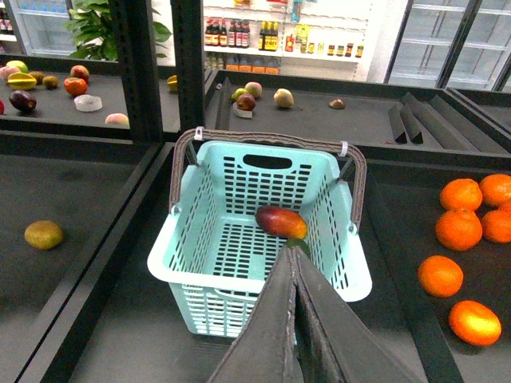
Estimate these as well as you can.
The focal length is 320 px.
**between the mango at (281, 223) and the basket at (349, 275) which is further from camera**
mango

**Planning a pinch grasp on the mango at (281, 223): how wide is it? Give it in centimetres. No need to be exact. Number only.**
6

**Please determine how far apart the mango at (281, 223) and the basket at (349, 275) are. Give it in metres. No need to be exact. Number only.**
0.28

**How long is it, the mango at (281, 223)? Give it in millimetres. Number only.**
118

